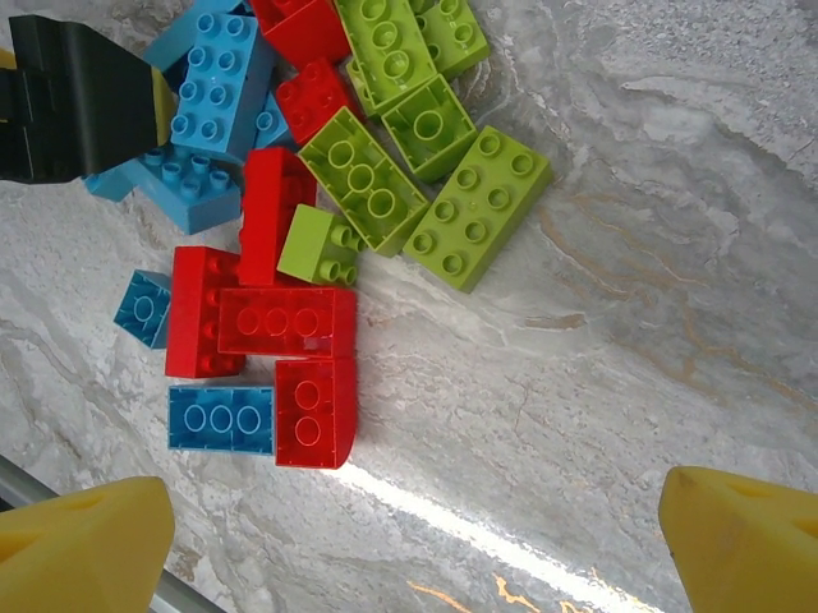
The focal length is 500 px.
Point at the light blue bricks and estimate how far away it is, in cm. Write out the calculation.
Position in the image: (219, 83)
Edges: (186, 75), (266, 95)
Apparent span = sqrt((266 - 186)^2 + (95 - 75)^2) = 82 px
Actual span: about 3.8 cm
Depth = focal length * actual span / apparent span = 500 * 3.8 / 82 = 23.2 cm
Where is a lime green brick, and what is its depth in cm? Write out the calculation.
Position in the image: (476, 208)
Edges: (437, 273), (522, 144)
Apparent span = sqrt((522 - 437)^2 + (273 - 144)^2) = 154 px
Actual span: about 6.2 cm
Depth = focal length * actual span / apparent span = 500 * 6.2 / 154 = 20.1 cm
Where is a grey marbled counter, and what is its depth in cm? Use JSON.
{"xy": [639, 294], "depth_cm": 20.0}
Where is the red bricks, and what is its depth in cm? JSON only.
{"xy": [288, 321], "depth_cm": 23.2}
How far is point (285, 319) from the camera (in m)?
0.232
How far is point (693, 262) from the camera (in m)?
0.194
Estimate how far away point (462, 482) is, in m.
0.219
